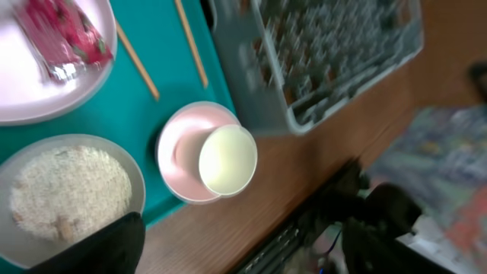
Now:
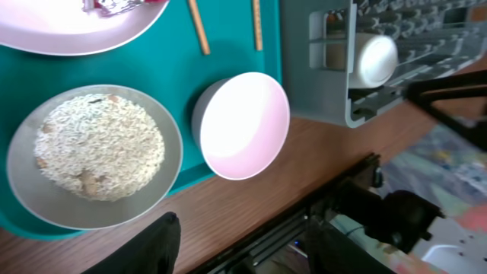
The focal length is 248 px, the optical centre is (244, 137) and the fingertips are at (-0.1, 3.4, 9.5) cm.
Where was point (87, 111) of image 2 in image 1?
[55, 163]
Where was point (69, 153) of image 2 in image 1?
[42, 203]
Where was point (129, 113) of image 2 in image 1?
[94, 158]
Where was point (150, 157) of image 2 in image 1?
[118, 194]
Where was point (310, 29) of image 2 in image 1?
[242, 58]
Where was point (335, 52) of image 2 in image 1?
[266, 71]
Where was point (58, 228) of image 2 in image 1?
out of view
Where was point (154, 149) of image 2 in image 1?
[121, 186]
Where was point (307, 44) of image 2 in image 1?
[244, 71]
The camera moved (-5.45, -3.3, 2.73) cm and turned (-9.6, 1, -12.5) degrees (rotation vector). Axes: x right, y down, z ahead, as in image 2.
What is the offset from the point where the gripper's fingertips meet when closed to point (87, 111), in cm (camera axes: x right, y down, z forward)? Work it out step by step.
Match in image 1: (55, 163)
Lens distortion: small
Without the rotation = (55, 163) rotated by (9.6, -1, 12.5) degrees = (49, 79)
Disparity in x = 49 − 87 = -38 px
Pixels from centre = 49 − 244 = -195 px
Depth = (focal length × move right − pixels from centre × move ahead) / disparity = (248 × (-5.45) − (-195) × 2.73) / (-38) = (-1351.6 − (-532.35)) / (-38) = -819.25 / (-38) = 21.6 cm
Right of the camera ≈ -13.9 cm
Down from the camera ≈ -2.3 cm
Offset = (right, down, depth) − fingertips = (-13.9, -2.3, 21.6) − (-0.1, 3.4, 9.5) = (-13.8, -5.7, 12.1) cm
Between the fingers? no
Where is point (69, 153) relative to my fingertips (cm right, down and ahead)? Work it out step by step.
Match in image 1: (42, 203)
Lens distortion: small
Without the rotation = (42, 203) rotated by (9.6, -1, 12.5) degrees = (33, 116)
Disparity in y = 116 − 153 = -37 px
Pixels from centre = 116 − 137 = -21 px
Depth = (focal length × move down − pixels from centre × move ahead) / disparity = (248 × (-3.3) − (-21) × 2.73) / (-37) = (-818.4 − (-57.33)) / (-37) = -761.07 / (-37) = 20.6 cm
Right of the camera ≈ -14.8 cm
Down from the camera ≈ 1.3 cm
Offset = (right, down, depth) − fingertips = (-14.8, 1.3, 20.6) − (-0.1, 3.4, 9.5) = (-14.7, -2.1, 11.1) cm
Between the fingers? no
